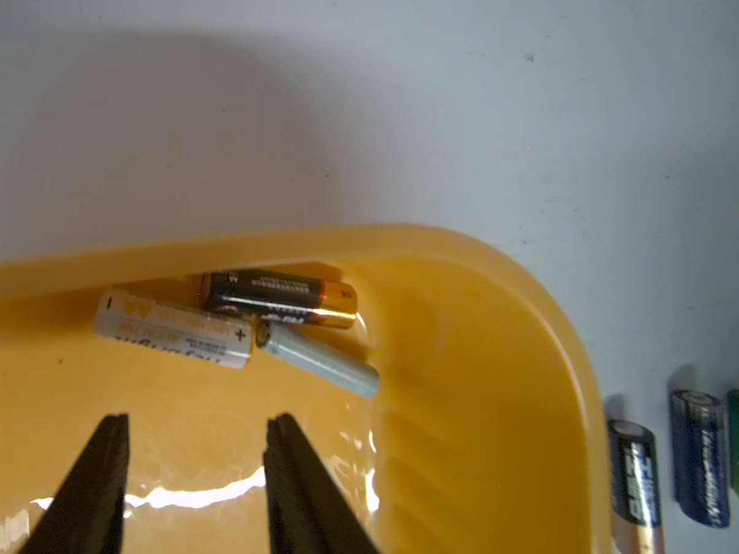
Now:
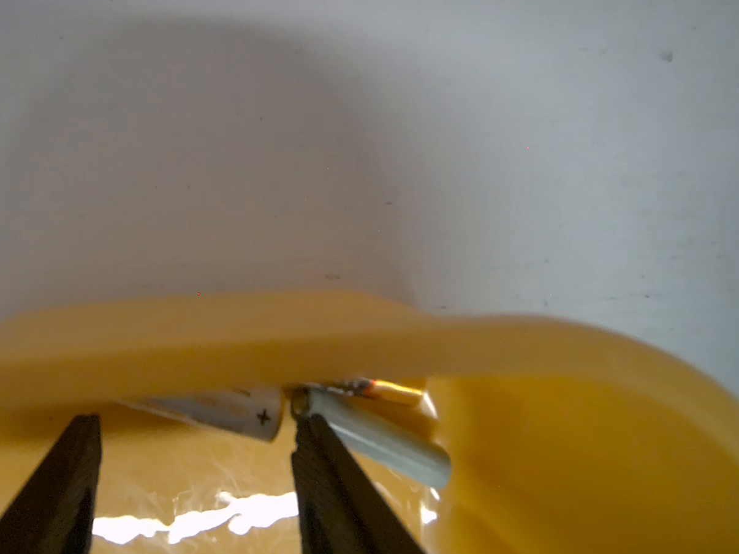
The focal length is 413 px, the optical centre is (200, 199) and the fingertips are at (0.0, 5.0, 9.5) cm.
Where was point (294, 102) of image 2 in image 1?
[250, 98]
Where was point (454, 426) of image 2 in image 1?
[380, 345]
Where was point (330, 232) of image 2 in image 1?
[282, 203]
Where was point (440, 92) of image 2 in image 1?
[363, 88]
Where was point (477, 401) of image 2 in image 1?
[393, 313]
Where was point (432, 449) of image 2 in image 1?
[365, 368]
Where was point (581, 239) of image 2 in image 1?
[474, 200]
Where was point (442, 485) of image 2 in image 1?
[373, 394]
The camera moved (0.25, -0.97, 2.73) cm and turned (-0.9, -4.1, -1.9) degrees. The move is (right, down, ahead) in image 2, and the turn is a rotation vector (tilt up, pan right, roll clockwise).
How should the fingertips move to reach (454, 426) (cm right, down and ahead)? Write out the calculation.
Same point in image 1: (380, 345)
Lens distortion: small
Corrected for the turn = (380, 345) rotated by (0.9, 4.1, 1.9) degrees = (410, 349)
Shift in y = 349 - 426 = -77 px
Pixels from centre = 349 - 199 = 150 px
Depth = (focal length * move down - pixels from centre * move ahead) / shift = (413 * (-0.97) - 150 * 2.73) / (-77) = (-400.61 - 409.5) / (-77) = -810.11 / (-77) = 10.5 cm
Right of the camera: about 6.5 cm
Down from the camera: about 5.4 cm
Offset = (right, down, depth) - fingertips = (6.5, 5.4, 10.5) - (0.0, 5.0, 9.5) = (6.5, 0.4, 1.0) cm
Would closing now pinch that exact spot? no
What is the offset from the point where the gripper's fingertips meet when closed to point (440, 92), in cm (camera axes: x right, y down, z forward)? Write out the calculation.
Same point in image 1: (363, 88)
Lens distortion: small
Corrected for the turn = (363, 88) rotated by (0.9, 4.1, 1.9) degrees = (403, 83)
Shift in x = 403 - 440 = -37 px
Pixels from centre = 403 - 200 = 203 px
Depth = (focal length * move right - pixels from centre * move ahead) / shift = (413 * 0.25 - 203 * 2.73) / (-37) = (103.25 - 554.19) / (-37) = -450.94 / (-37) = 12.2 cm
Right of the camera: about 7.1 cm
Down from the camera: about -2.9 cm
Offset = (right, down, depth) - fingertips = (7.1, -2.9, 12.2) - (0.0, 5.0, 9.5) = (7.1, -7.9, 2.7) cm
Would closing now pinch that exact spot? no
